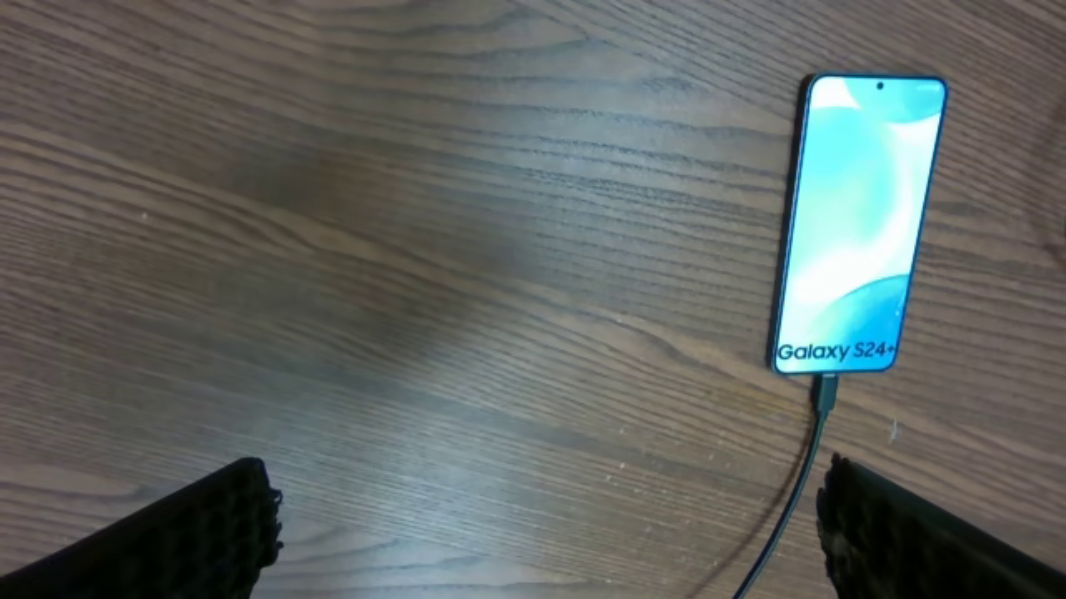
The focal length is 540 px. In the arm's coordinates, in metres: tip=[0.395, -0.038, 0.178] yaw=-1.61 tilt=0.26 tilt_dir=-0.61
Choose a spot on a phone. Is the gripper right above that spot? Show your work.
Phone: pixel (860, 225)
Where the gripper would land: (480, 281)
Error right in the picture ~ 0.199 m
Error up in the picture ~ 0.028 m
Picture right, in the arm's axes = (cos(yaw), sin(yaw)) = (cos(-1.61), sin(-1.61)) = (-0.039, -0.999)
Picture up, in the arm's axes = (-sin(yaw), cos(yaw)) = (0.999, -0.039)
Move = error right * picture right + error up * picture up = 0.199 * (-0.039, -0.999) + 0.028 * (0.999, -0.039) = (0.020, -0.200) m
Target = tip + move = (0.395, -0.038) + (0.020, -0.200) = (0.415, -0.238) m
Length of the move = sqrt(0.020**2 + (-0.200)**2) = 0.201 m
Lined up (within 0.02 m)? 0.201 >= 0.02, so no
